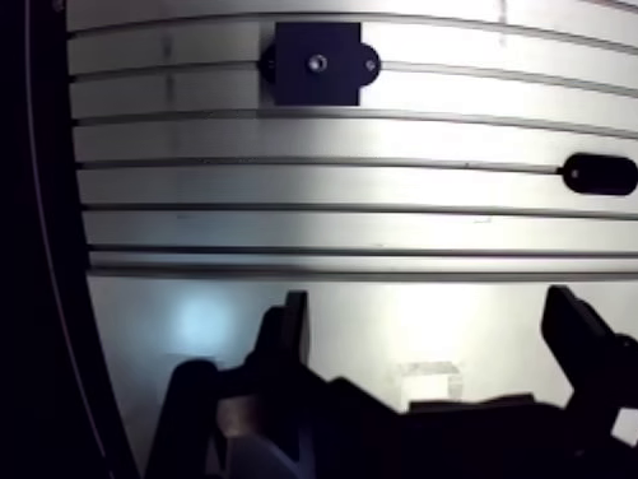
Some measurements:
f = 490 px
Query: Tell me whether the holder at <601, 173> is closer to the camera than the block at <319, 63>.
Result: no
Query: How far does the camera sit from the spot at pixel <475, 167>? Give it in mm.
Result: 502
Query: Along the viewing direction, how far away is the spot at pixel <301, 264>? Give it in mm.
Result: 542
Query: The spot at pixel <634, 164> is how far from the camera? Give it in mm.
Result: 474
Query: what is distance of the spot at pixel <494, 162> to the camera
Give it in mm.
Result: 494
